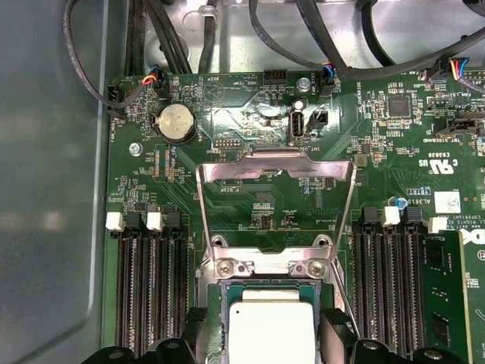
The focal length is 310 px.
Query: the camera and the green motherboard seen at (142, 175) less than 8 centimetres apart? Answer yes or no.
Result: no
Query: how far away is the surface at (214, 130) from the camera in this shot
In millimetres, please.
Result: about 172 millimetres
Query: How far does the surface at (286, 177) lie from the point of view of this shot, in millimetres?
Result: about 166 millimetres
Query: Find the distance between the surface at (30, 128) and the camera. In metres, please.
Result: about 0.116 metres
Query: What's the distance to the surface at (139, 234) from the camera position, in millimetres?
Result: about 155 millimetres
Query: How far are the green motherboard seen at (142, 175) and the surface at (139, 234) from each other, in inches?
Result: about 1.3 inches
